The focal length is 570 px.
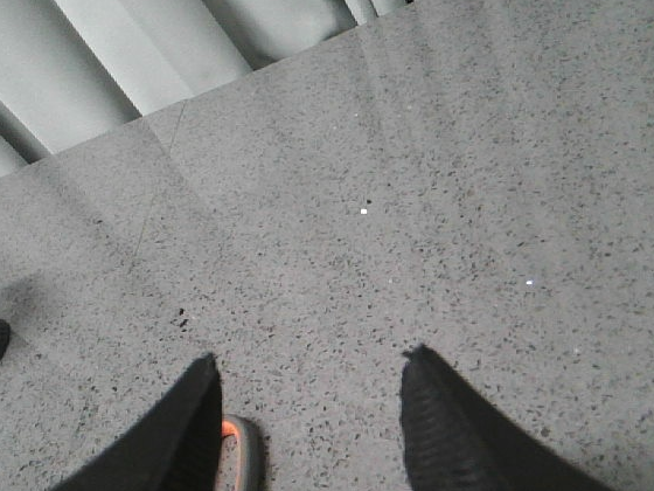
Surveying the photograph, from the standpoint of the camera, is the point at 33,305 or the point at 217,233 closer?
the point at 217,233

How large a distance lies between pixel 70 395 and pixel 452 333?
228 mm

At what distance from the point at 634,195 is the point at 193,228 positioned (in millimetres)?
277

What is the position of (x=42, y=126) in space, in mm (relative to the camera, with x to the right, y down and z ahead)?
(-303, -126, 607)

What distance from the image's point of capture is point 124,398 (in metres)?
0.318

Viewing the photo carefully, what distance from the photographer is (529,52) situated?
38.6 cm

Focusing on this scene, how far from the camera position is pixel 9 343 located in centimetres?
40.4

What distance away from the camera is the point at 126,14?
1.708 ft

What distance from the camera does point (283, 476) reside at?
24.5cm

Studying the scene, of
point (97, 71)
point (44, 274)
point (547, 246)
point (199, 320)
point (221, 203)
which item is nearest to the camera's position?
point (547, 246)

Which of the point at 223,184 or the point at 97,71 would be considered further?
the point at 97,71

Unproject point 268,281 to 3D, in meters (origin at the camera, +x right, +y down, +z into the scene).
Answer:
(-0.035, 0.021, 0.336)

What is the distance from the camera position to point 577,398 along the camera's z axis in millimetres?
218

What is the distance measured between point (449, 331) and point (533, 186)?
0.096 m

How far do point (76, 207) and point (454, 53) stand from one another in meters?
0.349

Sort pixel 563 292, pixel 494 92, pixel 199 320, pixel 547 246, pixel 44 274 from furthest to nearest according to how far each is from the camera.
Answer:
pixel 44 274 > pixel 494 92 > pixel 199 320 > pixel 547 246 > pixel 563 292

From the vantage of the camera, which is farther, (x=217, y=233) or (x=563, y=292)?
(x=217, y=233)

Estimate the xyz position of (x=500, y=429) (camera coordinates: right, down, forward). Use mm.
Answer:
(24, 26, 82)

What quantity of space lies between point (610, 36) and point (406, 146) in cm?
14.1

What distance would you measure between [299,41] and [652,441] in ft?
1.654

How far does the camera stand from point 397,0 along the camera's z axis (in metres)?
0.544

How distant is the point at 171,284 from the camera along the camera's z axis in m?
0.375

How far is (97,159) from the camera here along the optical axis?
0.567m
